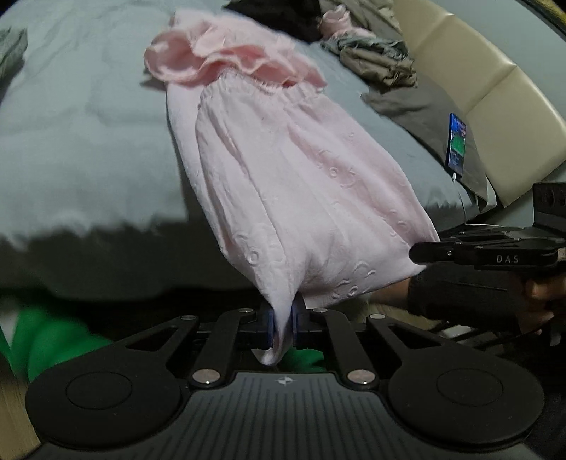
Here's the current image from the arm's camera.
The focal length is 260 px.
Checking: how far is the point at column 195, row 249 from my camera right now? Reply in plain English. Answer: The depth of the point at column 195, row 249 is 22.9 cm.
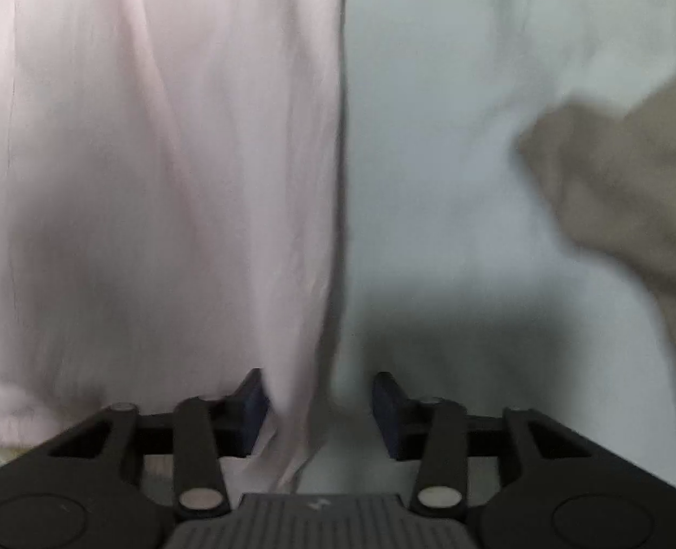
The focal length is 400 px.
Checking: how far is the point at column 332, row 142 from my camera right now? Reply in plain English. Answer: The depth of the point at column 332, row 142 is 16.6 cm.
